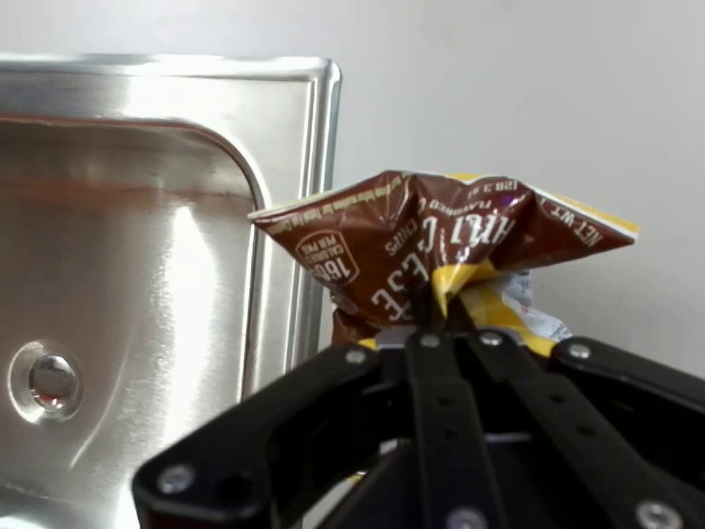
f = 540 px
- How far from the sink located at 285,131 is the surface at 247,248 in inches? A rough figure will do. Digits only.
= 5
